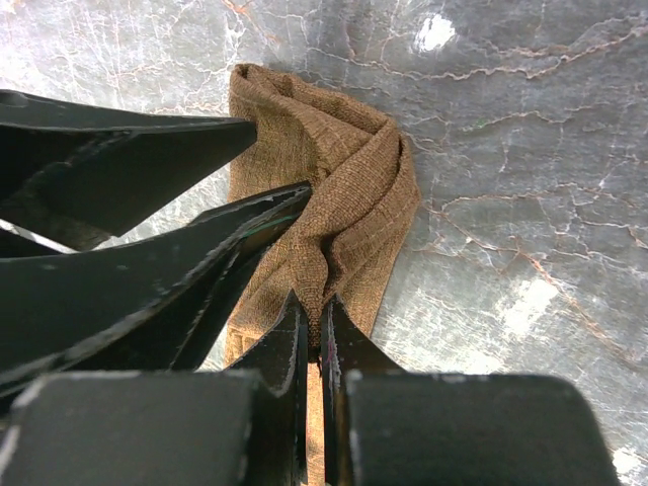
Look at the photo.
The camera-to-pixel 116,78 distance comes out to 21.9 cm.
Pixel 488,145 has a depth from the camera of 12.8 cm.
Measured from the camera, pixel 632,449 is 14.1 cm away.
